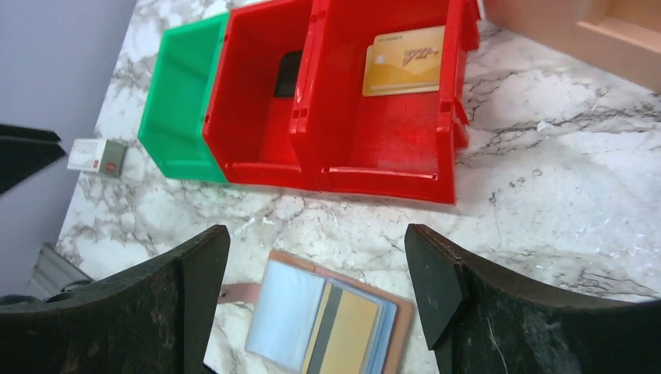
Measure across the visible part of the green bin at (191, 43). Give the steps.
Physical span ≈ 18.2 cm
Edges: (182, 179), (183, 26)
Apparent span = √((183 − 182)² + (179 − 26)²) = 153 px
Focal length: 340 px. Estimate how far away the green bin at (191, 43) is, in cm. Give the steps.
Distance from the camera = focal length × physical span ÷ apparent span = 340 × 18.2 ÷ 153 = 40.4 cm
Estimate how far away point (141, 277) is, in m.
0.085
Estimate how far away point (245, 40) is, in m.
0.362
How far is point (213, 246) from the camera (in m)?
0.127
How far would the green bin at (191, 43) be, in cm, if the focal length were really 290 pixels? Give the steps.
Distance from the camera = focal length × physical span ÷ apparent span = 290 × 18.2 ÷ 153 = 34.5 cm
